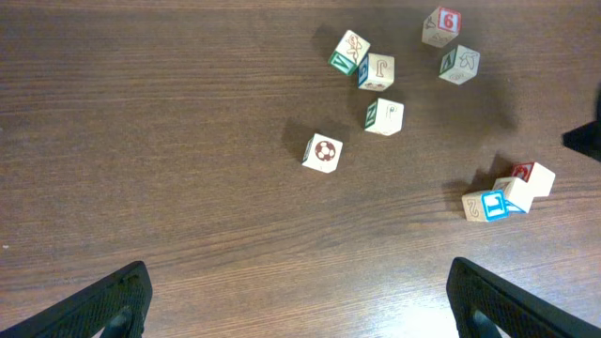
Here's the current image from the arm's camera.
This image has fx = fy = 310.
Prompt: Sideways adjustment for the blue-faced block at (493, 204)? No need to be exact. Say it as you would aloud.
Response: right: eight inches

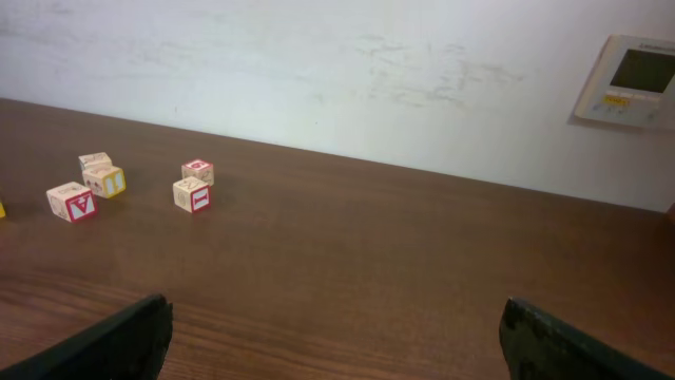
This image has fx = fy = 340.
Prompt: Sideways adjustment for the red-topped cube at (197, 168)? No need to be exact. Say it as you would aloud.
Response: left: seven inches

